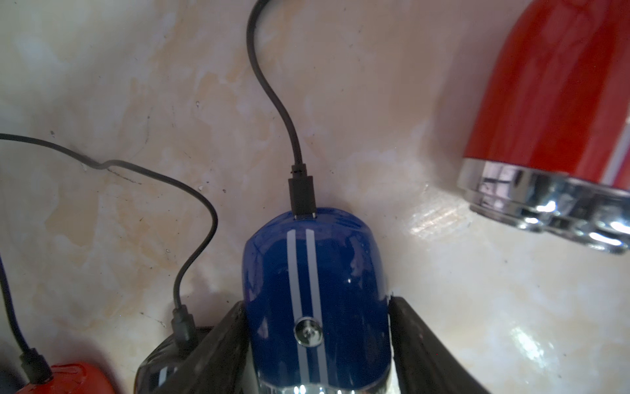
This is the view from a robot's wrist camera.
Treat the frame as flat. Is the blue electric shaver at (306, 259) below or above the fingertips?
Above.

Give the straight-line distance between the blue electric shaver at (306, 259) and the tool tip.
Roughly 35 mm.

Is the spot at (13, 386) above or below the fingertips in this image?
Below.

